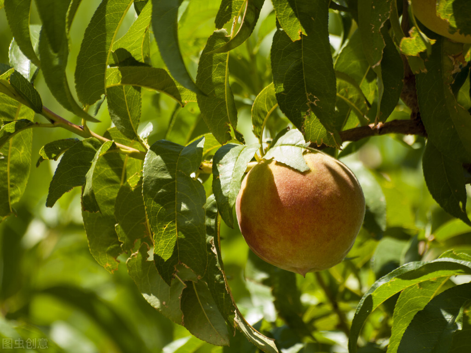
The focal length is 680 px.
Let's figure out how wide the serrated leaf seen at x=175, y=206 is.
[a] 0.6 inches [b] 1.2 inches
b

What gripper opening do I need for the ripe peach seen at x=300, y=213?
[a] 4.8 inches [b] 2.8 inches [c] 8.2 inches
b

